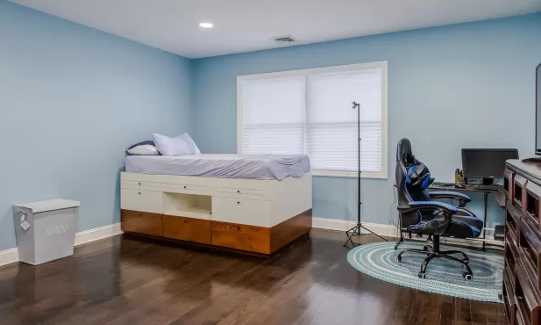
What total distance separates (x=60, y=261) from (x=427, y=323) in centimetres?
336

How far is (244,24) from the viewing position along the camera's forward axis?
13.1ft

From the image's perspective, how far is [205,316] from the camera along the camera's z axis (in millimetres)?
2436

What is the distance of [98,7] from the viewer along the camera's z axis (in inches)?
141

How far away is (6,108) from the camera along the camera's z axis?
137 inches

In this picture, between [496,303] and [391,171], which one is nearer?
[496,303]

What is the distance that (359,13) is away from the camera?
144 inches

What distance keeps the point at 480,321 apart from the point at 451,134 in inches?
91.2

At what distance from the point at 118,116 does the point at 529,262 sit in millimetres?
4429

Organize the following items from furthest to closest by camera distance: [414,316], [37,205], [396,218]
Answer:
1. [396,218]
2. [37,205]
3. [414,316]

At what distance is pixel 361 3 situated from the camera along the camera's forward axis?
11.1 feet

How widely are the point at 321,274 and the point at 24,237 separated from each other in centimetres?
285

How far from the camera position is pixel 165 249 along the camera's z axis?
13.1 feet

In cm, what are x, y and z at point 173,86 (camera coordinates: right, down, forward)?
(-147, -115, 540)

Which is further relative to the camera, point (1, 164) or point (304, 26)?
point (304, 26)

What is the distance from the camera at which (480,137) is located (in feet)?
12.8

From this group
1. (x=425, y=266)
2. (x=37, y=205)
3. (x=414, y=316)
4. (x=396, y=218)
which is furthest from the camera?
(x=396, y=218)

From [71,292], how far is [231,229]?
151 cm

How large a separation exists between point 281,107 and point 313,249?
2.14 m

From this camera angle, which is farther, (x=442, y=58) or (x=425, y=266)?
(x=442, y=58)

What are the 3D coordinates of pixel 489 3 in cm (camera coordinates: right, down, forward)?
(214, -155, 335)

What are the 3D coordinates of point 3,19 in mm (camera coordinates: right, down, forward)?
(-2540, -1358, 3416)

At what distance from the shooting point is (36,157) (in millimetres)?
3747
